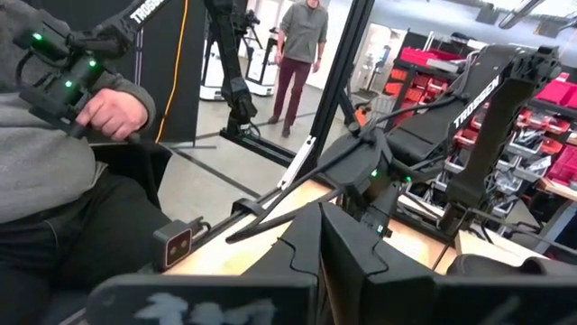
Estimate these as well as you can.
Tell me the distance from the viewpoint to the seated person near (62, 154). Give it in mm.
Approx. 530 mm.
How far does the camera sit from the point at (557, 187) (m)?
Approx. 1.666 m.
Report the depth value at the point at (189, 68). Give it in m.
Approx. 2.229 m.
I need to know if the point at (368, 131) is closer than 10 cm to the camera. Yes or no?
No.
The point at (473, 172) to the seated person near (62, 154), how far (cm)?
Approx. 77.7 cm.
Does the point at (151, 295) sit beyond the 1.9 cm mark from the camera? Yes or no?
Yes.
